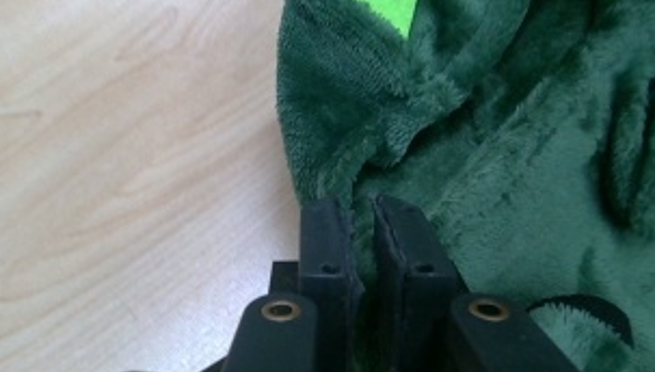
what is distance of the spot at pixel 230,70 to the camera About 20.0 cm
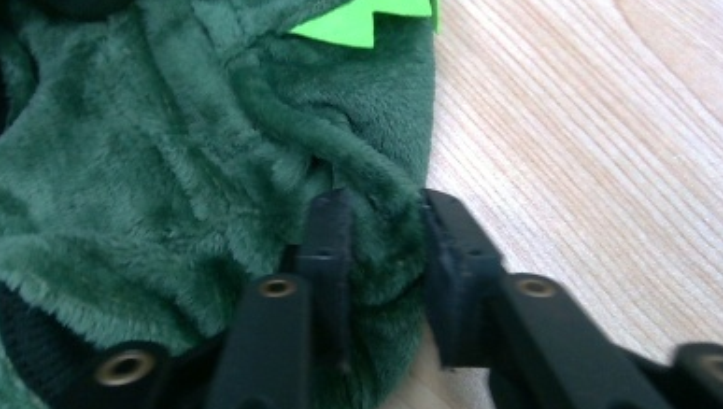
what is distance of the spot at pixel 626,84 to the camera About 12.3 cm
